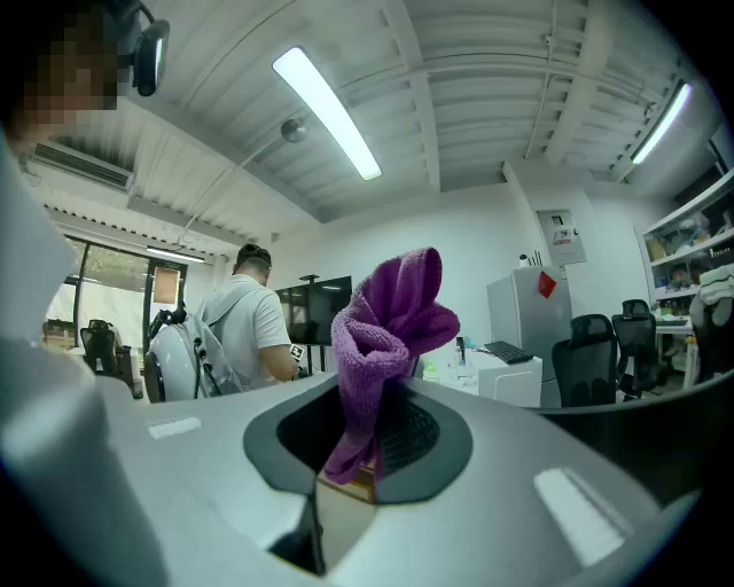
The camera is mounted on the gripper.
[request] Is the distance from the camera to the spot at (361, 376) greater than the distance to the spot at (447, 286)?
[reply] No.
[request] Please report how much more distance separates the camera from the spot at (492, 173) than from the spot at (414, 286). Use metres. Number only.
[reply] 1.44
[request] What is the true 3D distance from the spot at (416, 208) to the spot at (449, 237)? Use metres. Number only.
[reply] 0.51
[request] Judge whether the spot at (416, 208) lies more than 3m away from the camera.
[reply] No.
[request] Can you tell if the spot at (507, 245) is more than 2.1m away from the camera?
[reply] No.
